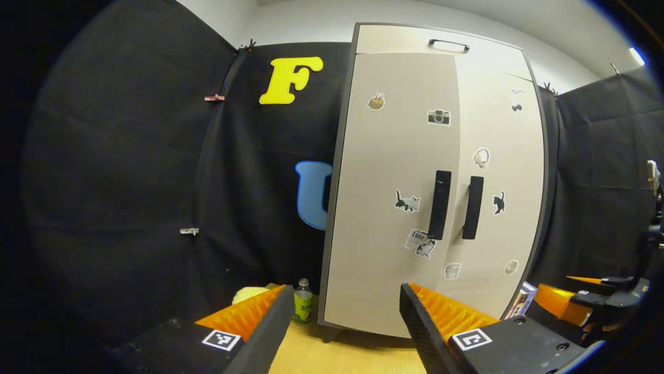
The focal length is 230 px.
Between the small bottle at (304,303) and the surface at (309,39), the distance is 55 in.
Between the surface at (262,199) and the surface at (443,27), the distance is 40 in.
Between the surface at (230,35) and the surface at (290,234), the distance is 58 in.
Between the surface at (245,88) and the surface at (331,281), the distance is 42 in.
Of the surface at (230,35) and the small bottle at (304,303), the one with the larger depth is the surface at (230,35).
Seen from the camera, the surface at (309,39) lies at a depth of 38 in.
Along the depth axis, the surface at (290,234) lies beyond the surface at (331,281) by 17 in.
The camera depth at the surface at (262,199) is 36 in.
